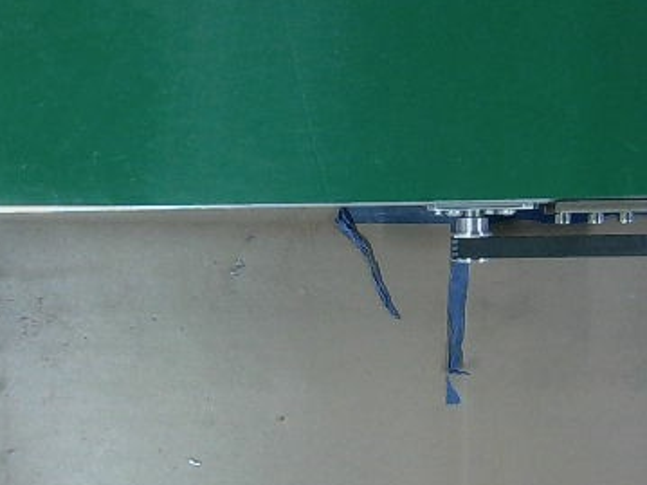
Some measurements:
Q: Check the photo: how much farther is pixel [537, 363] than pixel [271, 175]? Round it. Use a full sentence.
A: The distance from the camera to pixel [537, 363] minus the distance to pixel [271, 175] comes out to 6 centimeters.
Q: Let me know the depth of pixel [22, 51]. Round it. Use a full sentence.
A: Relative to the camera, pixel [22, 51] sits at a depth of 38 centimeters.
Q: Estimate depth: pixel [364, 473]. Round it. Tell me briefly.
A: The camera is separated from pixel [364, 473] by 44 centimeters.
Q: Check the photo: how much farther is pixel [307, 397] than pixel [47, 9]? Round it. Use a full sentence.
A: Seen from the camera, pixel [307, 397] lies further off than pixel [47, 9] by about 6 centimeters.
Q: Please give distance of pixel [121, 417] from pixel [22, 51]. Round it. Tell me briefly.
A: Pixel [121, 417] and pixel [22, 51] sit about 19 centimeters from each other.
